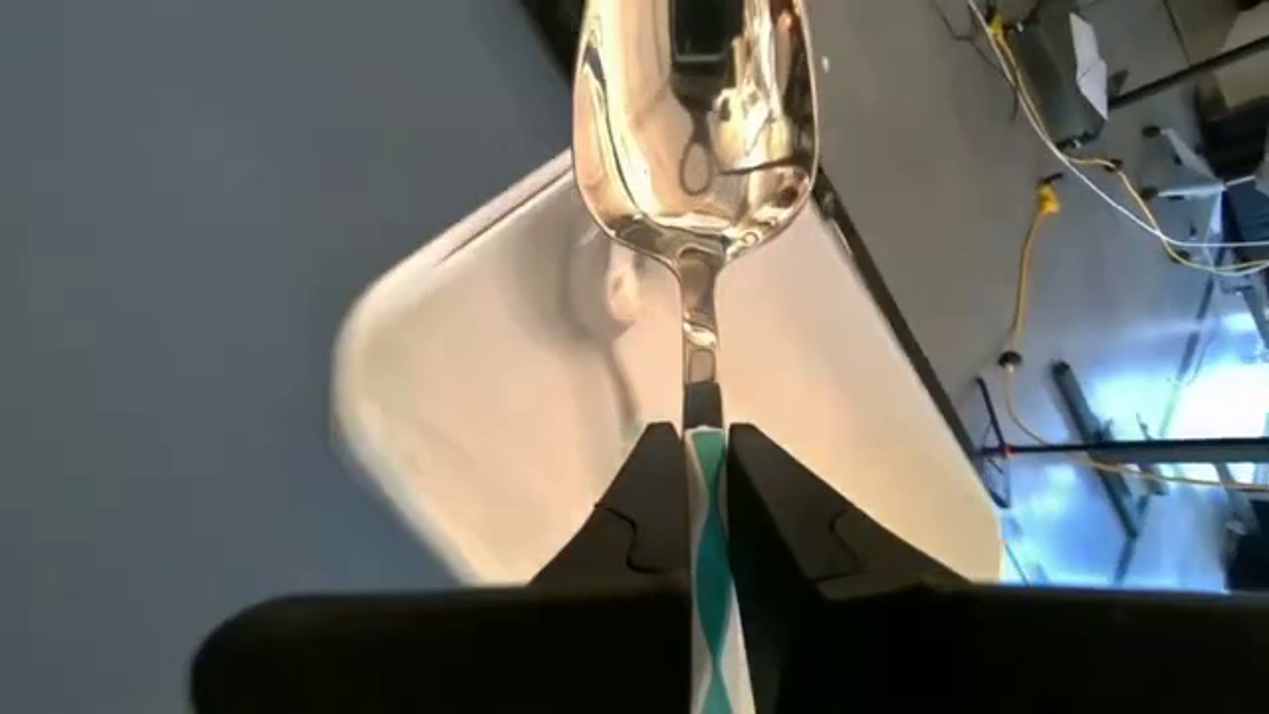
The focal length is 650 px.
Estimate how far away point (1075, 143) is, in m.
2.912
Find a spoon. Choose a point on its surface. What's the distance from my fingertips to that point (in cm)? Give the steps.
Where the fingertips would meet: at (696, 468), depth ≈ 10.9 cm
Spoon: at (694, 78), depth ≈ 10.3 cm
Forward = object depth - fingertip depth = 10.3 - 10.9 = -0.6 cm
Right of the fingertips ≈ -0.1 cm
Down from the fingertips ≈ -6.3 cm
Distance = √(forward² + right² + down²) = √((-0.6)² + (-0.1)² + (-6.3)²) = 6.3 cm
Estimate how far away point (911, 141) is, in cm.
214.9
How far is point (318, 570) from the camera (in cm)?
18.1
